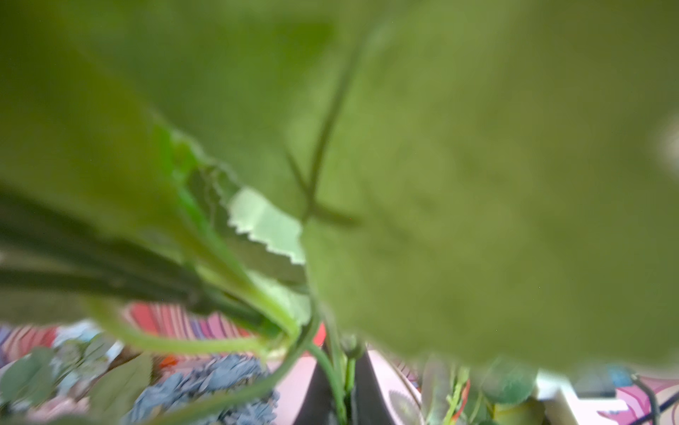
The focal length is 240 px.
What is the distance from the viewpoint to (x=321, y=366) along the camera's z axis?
2.84 inches

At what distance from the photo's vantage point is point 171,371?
0.36m

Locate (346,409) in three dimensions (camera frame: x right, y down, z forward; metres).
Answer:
(0.001, 0.050, 0.063)

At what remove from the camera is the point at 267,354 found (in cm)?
9.4

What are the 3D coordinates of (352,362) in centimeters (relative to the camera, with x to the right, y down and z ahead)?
(0.3, 4.5, 7.4)

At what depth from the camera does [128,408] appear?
0.32 meters

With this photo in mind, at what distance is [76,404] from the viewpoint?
31.1 centimetres

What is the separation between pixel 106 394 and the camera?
0.32 metres

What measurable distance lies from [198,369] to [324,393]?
39.1cm

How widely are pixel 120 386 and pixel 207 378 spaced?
0.397 ft

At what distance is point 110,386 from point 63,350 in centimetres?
7.4

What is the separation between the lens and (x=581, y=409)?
5.97 inches

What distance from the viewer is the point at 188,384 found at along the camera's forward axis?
0.33m

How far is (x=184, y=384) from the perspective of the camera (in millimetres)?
335

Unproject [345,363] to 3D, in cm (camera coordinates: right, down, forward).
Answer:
(0.1, 4.5, 7.3)
